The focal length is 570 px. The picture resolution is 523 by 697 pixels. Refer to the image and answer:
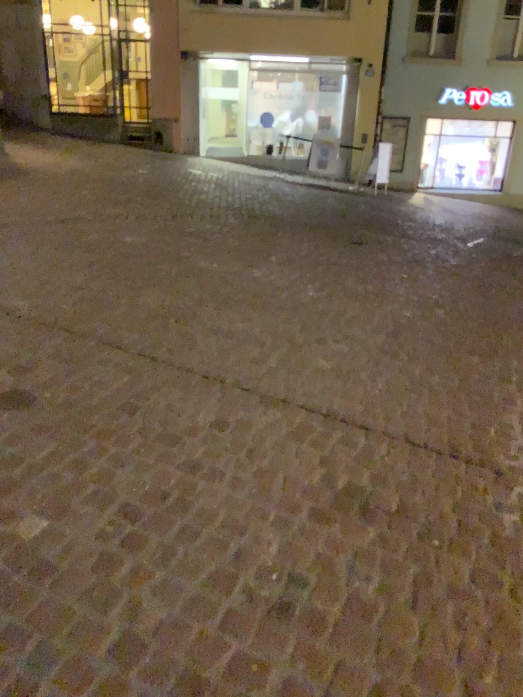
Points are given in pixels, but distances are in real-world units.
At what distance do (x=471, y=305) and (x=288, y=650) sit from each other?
3.79m

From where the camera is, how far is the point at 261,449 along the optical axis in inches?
90.7

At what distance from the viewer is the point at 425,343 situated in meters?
3.71

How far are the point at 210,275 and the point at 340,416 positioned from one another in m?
2.23

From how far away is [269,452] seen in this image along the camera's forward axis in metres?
2.29

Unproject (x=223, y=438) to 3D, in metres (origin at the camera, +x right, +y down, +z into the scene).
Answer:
(-0.15, 0.40, 2.34)

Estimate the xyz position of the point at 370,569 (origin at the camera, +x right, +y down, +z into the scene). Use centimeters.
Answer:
(34, 70, 175)

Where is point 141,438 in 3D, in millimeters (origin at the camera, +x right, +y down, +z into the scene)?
(-473, 388, 2271)

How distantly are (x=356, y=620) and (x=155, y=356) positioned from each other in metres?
1.78

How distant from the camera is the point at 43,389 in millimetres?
2545

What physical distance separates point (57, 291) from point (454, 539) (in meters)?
2.87

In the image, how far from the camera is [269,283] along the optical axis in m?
4.55

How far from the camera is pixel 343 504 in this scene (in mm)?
2027

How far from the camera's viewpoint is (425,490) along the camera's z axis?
7.09 feet

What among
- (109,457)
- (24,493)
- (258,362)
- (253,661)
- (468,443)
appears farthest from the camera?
(258,362)

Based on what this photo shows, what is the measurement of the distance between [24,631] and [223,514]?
69 cm

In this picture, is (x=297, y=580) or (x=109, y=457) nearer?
(x=297, y=580)

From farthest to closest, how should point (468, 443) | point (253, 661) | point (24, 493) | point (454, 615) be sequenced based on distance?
1. point (468, 443)
2. point (24, 493)
3. point (454, 615)
4. point (253, 661)

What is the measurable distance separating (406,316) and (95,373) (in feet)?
7.88

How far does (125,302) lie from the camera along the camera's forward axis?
371cm

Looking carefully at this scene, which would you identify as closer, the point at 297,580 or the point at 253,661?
the point at 253,661

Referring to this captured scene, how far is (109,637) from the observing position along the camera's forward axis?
1434 millimetres
